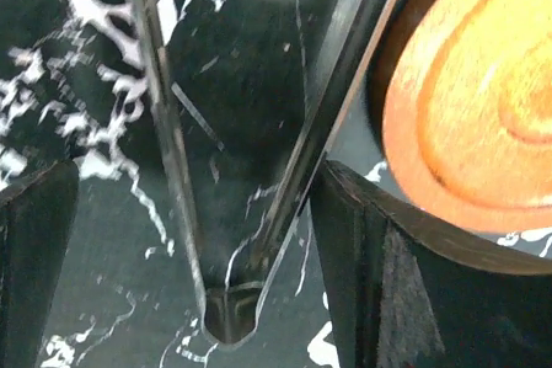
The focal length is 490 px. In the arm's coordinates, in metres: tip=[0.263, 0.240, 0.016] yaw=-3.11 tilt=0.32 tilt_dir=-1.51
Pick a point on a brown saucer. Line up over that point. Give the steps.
Brown saucer: pixel (498, 106)
Where the gripper would land: (193, 160)
Error right in the picture: about 0.088 m
Error up in the picture: about 0.023 m
Picture right, in the arm's axes = (cos(yaw), sin(yaw)) = (cos(-3.11), sin(-3.11)) = (-1.000, -0.032)
Picture up, in the arm's axes = (-sin(yaw), cos(yaw)) = (0.032, -1.000)
Move = error right * picture right + error up * picture up = 0.088 * (-1.000, -0.032) + 0.023 * (0.032, -1.000) = (-0.087, -0.026) m
New position = tip + move = (0.263, 0.240) + (-0.087, -0.026) = (0.176, 0.214) m
Length of the move = sqrt((-0.087)^2 + (-0.026)^2) = 0.091 m
Lined up already (within 0.02 m)? 0.091 >= 0.02, so no
